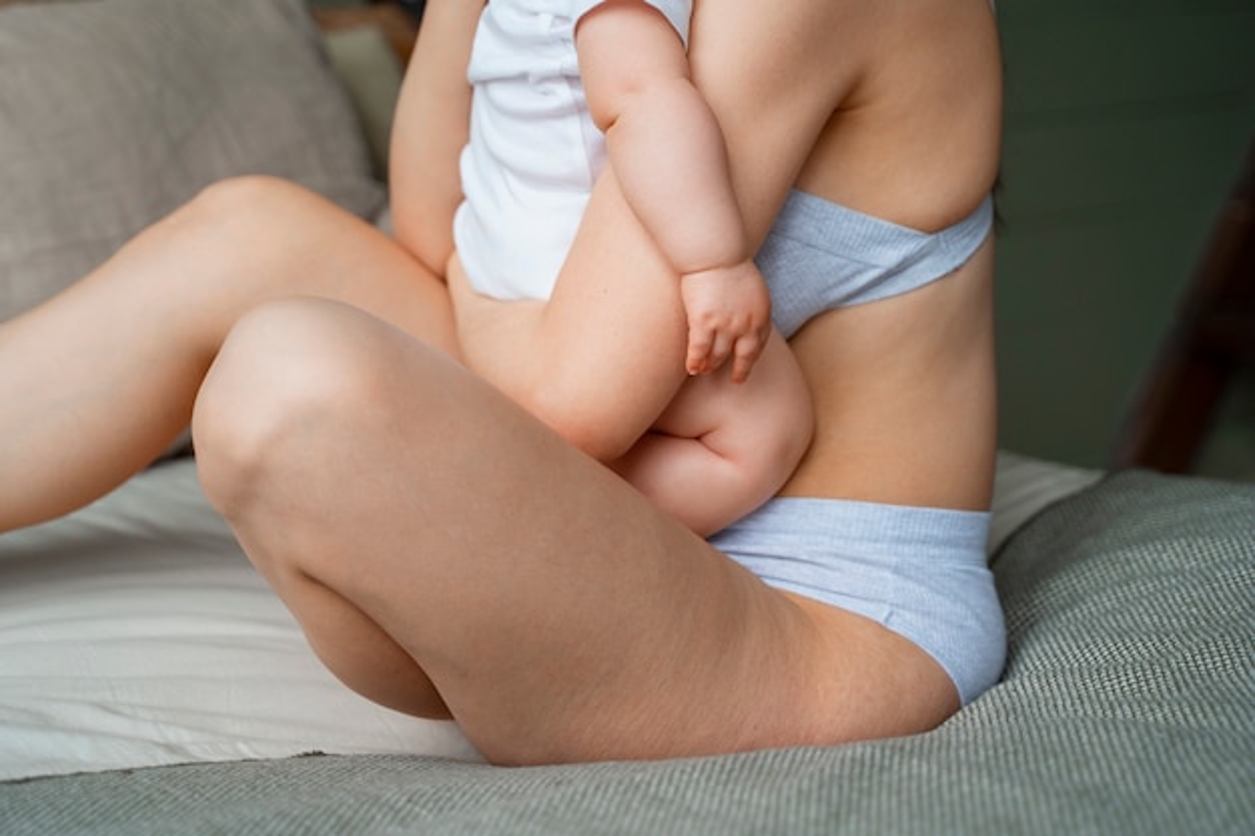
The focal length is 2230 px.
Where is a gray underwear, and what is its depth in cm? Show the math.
Pixel: (887, 574)
Endpoints: (748, 516), (1003, 624)
Span in the image = sqrt((1003 - 748)^2 + (624 - 516)^2) = 277 px
Physical span: about 20.0 cm
Depth = focal length * physical span / span in the image = 2230 * 20.0 / 277 = 161.0 cm
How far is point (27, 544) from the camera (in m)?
1.851
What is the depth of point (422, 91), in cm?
176.0
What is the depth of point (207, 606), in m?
1.728
